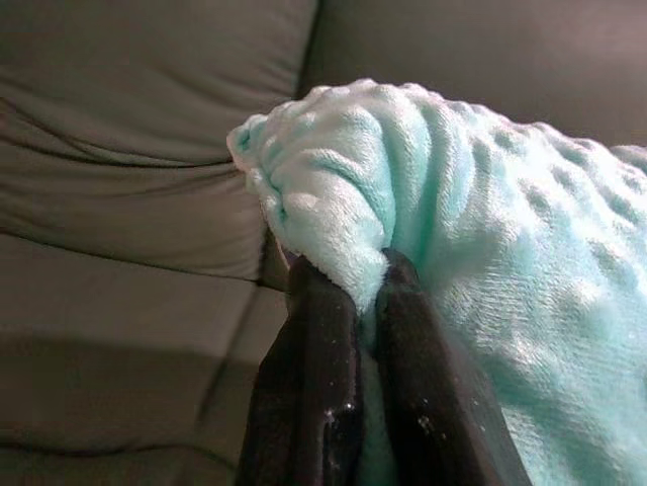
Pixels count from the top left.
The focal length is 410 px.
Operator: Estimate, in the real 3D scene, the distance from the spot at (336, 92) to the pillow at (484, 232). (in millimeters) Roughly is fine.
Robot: 64 millimeters
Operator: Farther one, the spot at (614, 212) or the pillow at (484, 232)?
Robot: the spot at (614, 212)
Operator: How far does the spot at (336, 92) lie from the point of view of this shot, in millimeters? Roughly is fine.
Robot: 128 millimeters
